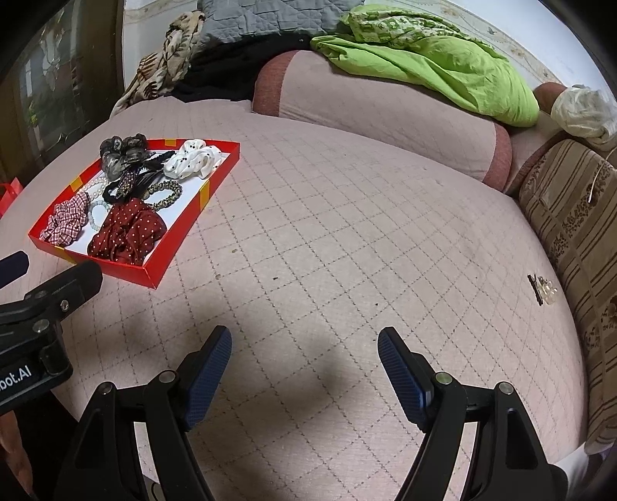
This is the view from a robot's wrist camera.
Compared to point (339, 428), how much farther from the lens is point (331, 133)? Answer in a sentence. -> Point (331, 133) sits 0.340 m further back.
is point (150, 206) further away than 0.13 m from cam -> Yes.
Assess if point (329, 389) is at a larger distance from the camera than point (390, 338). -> Yes.
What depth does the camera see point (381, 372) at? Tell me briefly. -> Close to 0.171 m.
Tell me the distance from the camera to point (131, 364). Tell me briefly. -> Somewhere near 0.139 m.
